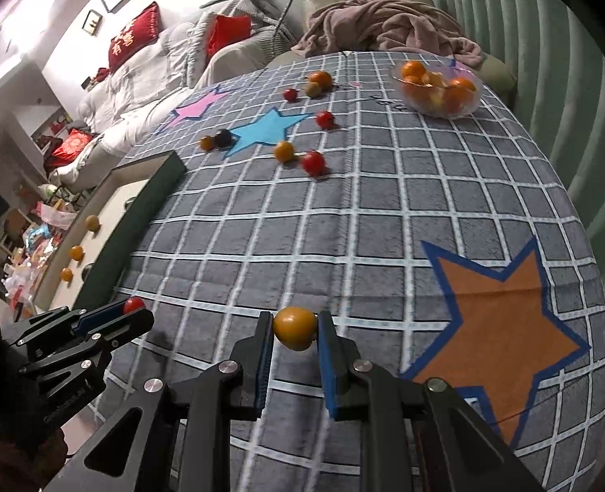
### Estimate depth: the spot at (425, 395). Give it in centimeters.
6.2 centimeters

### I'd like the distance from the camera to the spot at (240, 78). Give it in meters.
0.553 meters

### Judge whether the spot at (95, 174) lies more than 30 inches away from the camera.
Yep

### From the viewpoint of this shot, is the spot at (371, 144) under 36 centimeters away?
Yep

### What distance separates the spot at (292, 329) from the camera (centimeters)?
10.7 centimeters

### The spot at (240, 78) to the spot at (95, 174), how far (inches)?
75.6 inches

